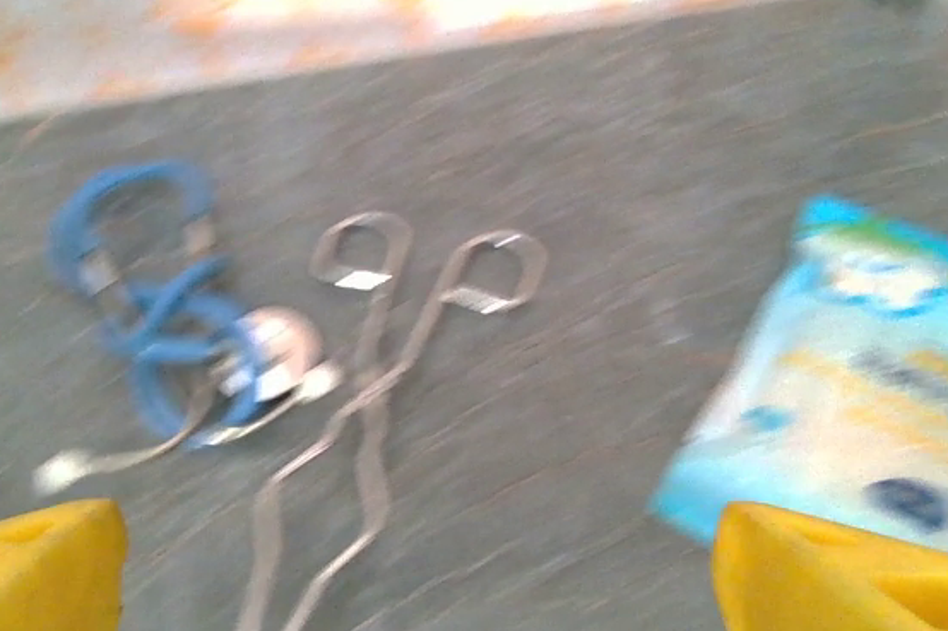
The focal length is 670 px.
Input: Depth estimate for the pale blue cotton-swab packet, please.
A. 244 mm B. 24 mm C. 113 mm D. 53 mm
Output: A.
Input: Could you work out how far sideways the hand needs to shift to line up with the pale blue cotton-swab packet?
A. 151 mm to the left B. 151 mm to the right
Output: B.
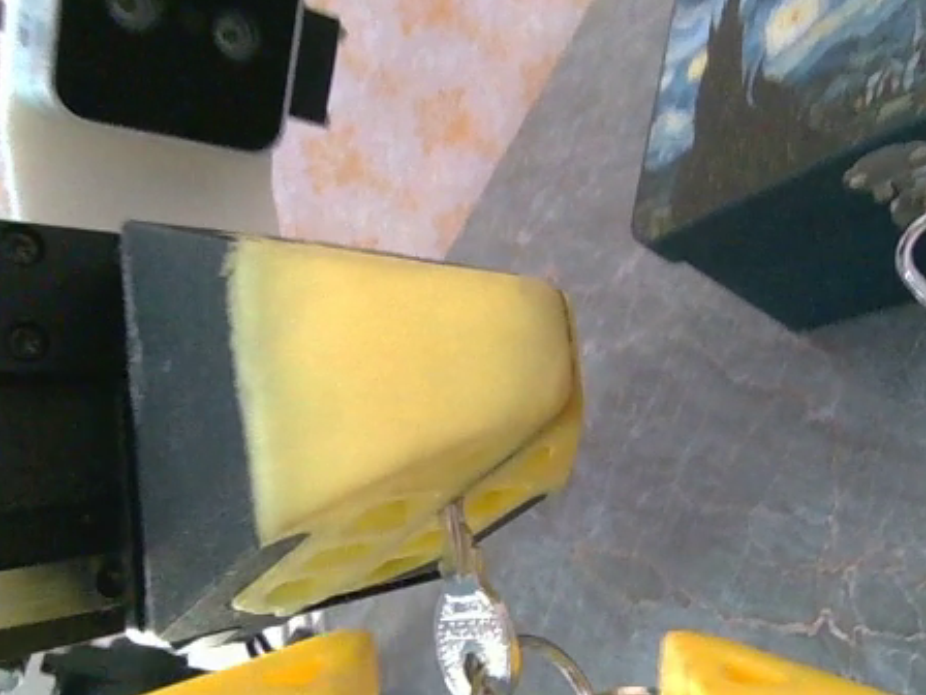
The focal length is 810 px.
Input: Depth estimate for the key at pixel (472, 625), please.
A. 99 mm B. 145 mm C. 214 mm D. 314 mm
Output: A.
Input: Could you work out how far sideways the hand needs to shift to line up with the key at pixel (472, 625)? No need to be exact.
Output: 6 mm to the left
